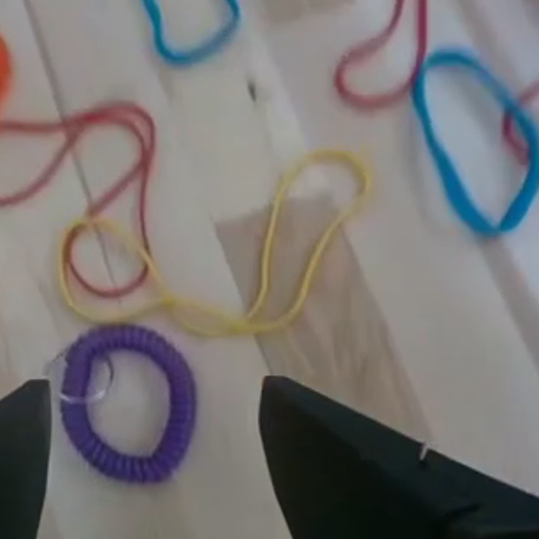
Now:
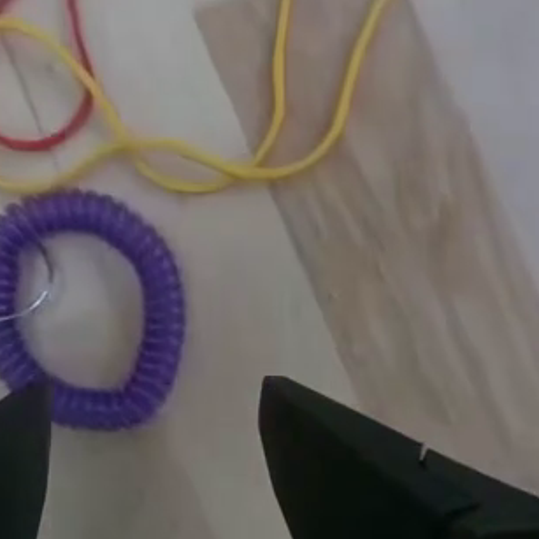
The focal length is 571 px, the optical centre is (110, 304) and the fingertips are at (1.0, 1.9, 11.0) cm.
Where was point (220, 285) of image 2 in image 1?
[220, 397]
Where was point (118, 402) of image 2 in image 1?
[148, 464]
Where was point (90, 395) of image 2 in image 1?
[129, 459]
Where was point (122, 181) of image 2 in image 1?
[163, 323]
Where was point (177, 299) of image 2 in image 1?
[192, 401]
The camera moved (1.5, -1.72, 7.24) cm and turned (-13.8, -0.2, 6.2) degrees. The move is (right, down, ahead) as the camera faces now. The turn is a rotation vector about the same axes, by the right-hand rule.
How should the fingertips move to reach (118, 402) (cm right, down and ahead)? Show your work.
Same point in image 1: (148, 464)
Lens distortion: small
Without the rotation = (148, 464) rotated by (13.8, 0.2, -6.2) degrees = (158, 318)
Disparity in y = 318 - 402 = -84 px
Pixels from centre = 318 - 304 = 14 px
Depth = (focal length * move down - pixels from centre * move ahead) / disparity = (571 * (-1.72) - 14 * 7.24) / (-84) = (-982.12 - 101.36) / (-84) = -1083.48 / (-84) = 12.9 cm
Right of the camera = (x - centre x) * depth / focal length = (118 - 110) * 12.9 / 571 = 0.2 cm
Down from the camera = (y - centre y) * depth / focal length = (402 - 304) * 12.9 / 571 = 2.2 cm
Offset = (right, down, depth) - fingertips = (0.2, 2.2, 12.9) - (1.0, 1.9, 11.0) = (-0.8, 0.3, 1.9) cm
Is that point where the fingertips would close? no
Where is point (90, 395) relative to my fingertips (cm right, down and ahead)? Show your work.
Same point in image 1: (129, 459)
Lens distortion: small
Without the rotation = (129, 459) rotated by (13.8, 0.2, -6.2) degrees = (139, 315)
Disparity in y = 315 - 395 = -80 px
Pixels from centre = 315 - 304 = 11 px
Depth = (focal length * move down - pixels from centre * move ahead) / disparity = (571 * (-1.72) - 11 * 7.24) / (-80) = (-982.12 - 79.64) / (-80) = -1061.76 / (-80) = 13.3 cm
Right of the camera = (x - centre x) * depth / focal length = (90 - 110) * 13.3 / 571 = -0.5 cm
Down from the camera = (y - centre y) * depth / focal length = (395 - 304) * 13.3 / 571 = 2.1 cm
Offset = (right, down, depth) - fingertips = (-0.5, 2.1, 13.3) - (1.0, 1.9, 11.0) = (-1.5, 0.2, 2.3) cm
Is that point where the fingertips would close? no
